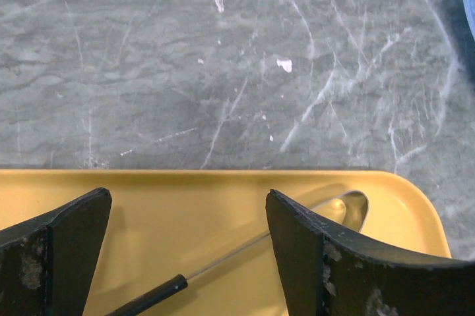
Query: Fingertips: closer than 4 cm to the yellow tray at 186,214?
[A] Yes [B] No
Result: A
